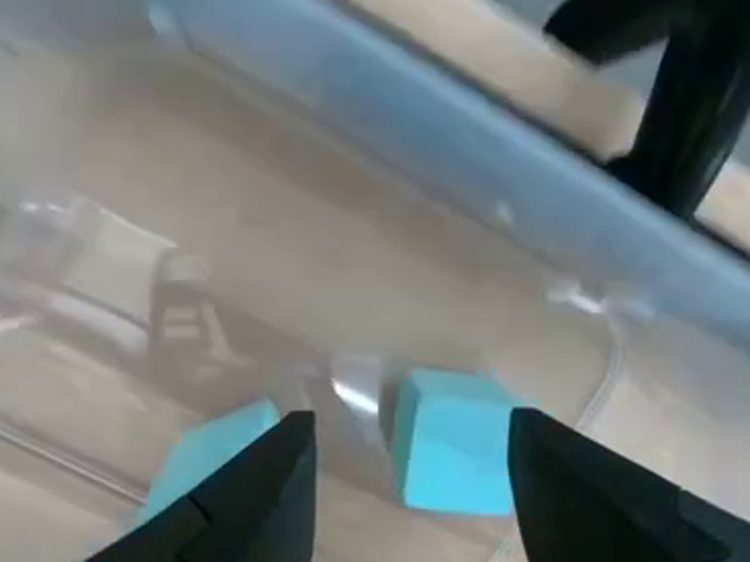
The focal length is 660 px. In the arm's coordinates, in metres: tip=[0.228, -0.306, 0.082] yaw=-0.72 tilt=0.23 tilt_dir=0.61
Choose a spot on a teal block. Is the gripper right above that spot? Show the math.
Teal block: pixel (456, 405)
Where the gripper would land: (376, 344)
Gap right in the picture ≈ 0.017 m
Gap up in the picture ≈ -0.009 m
Picture right, in the arm's axes = (cos(yaw), sin(yaw)) = (cos(-0.72), sin(-0.72)) = (0.752, -0.659)
Picture up, in the arm's axes = (-sin(yaw), cos(yaw)) = (0.659, 0.752)
Move = gap right × picture right + gap up × picture up = 0.017 × (0.752, -0.659) + (-0.009) × (0.659, 0.752) = (0.007, -0.018) m
Target = tip + move = (0.228, -0.306) + (0.007, -0.018) = (0.235, -0.324) m
Distance to move = √(0.007² + (-0.018)²) = 0.019 m
Lined up (within 0.02 m)? 0.019 < 0.02, so yes
